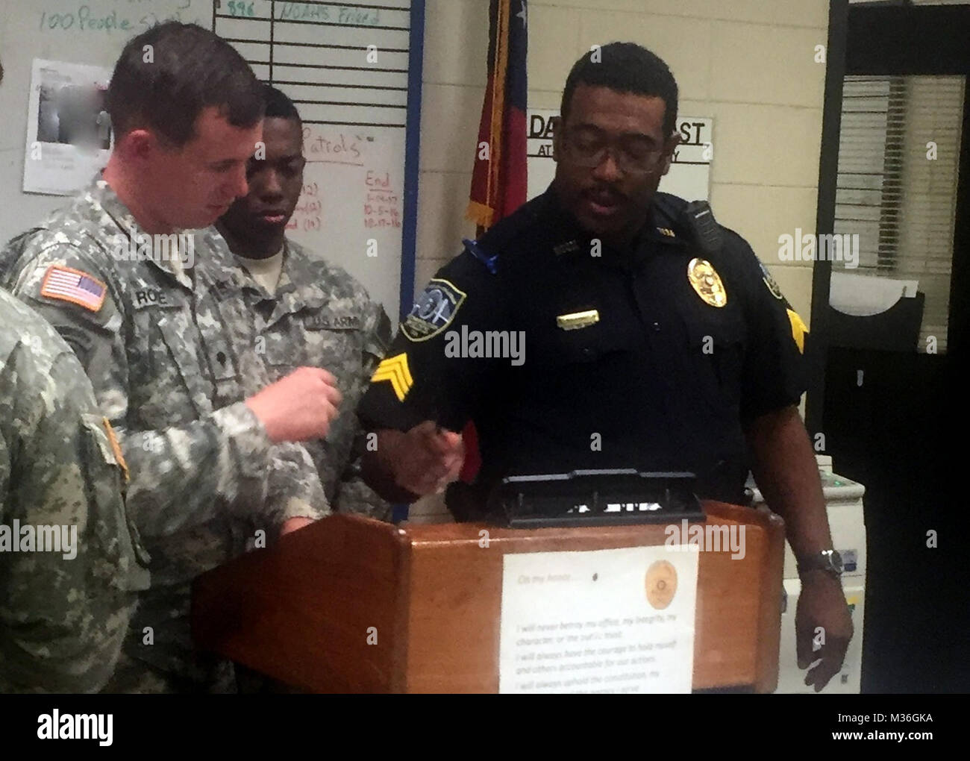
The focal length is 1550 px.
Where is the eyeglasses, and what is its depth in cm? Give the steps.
Location: (621, 148)
Edge pixels: (562, 141), (660, 160)
Span in the image = sqrt((660 - 562)**2 + (160 - 141)**2) = 100 px
Real span ~ 13.6 cm
Distance from the camera = focal length * real span / span in the image = 1550 * 13.6 / 100 = 210.8 cm
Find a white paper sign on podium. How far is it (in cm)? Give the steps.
Location: (598, 621)
Edge pixels: (501, 629), (695, 612)
Span in the image = sqrt((695 - 501)**2 + (629 - 612)**2) = 195 px
Real span ~ 22.4 cm
Distance from the camera = focal length * real span / span in the image = 1550 * 22.4 / 195 = 178.1 cm
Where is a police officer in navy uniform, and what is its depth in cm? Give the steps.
Location: (611, 343)
Edge pixels: (509, 217), (849, 639)
Span in the image = sqrt((849 - 509)**2 + (639 - 217)**2) = 542 px
Real span ~ 73.8 cm
Distance from the camera = focal length * real span / span in the image = 1550 * 73.8 / 542 = 211.1 cm
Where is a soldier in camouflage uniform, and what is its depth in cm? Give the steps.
Location: (307, 304)
Edge pixels: (266, 86), (365, 514)
Span in the image = sqrt((365 - 266)**2 + (514 - 86)**2) = 439 px
Real span ~ 59.8 cm
Distance from the camera = focal length * real span / span in the image = 1550 * 59.8 / 439 = 211.1 cm
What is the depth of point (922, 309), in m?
2.580
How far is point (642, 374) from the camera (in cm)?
209.9
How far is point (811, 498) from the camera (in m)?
2.230
